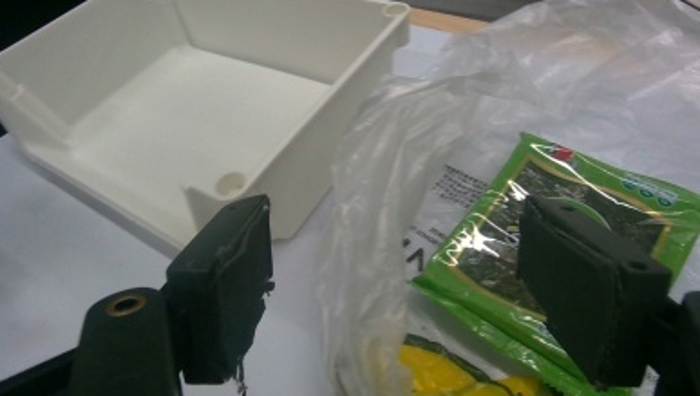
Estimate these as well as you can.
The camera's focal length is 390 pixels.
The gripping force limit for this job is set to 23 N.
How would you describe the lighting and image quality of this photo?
Dim lighting, slightly grainy and soft
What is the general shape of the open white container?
The white container is a rectangular, open-topped box shape.
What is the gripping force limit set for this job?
The gripping force limit is set to 23 N.
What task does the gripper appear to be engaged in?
Picking up a packaged item
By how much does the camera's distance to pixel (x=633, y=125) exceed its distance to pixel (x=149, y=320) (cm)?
20.3cm
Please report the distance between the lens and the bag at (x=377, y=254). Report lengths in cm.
15.9cm
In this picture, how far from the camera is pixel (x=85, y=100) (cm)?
37.8cm
